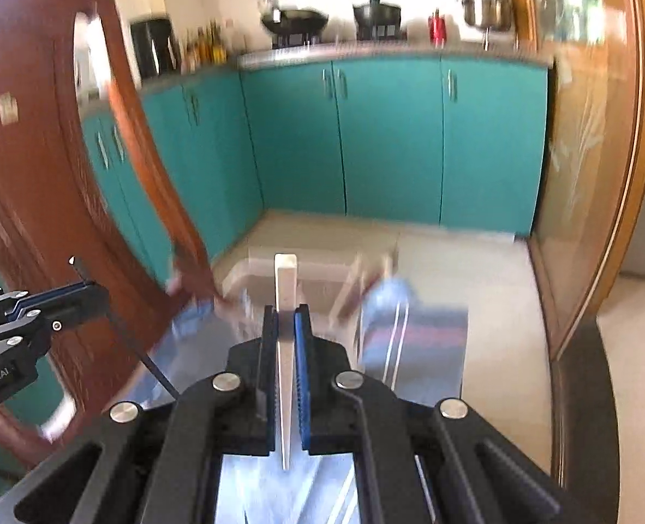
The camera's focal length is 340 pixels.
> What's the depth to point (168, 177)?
The camera is 429mm from point (168, 177).
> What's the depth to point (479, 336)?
The camera is 973mm from point (479, 336).
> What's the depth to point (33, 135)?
The camera is 234mm from point (33, 135).
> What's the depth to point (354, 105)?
The camera is 1184mm from point (354, 105).
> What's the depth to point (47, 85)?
The camera is 238mm from point (47, 85).
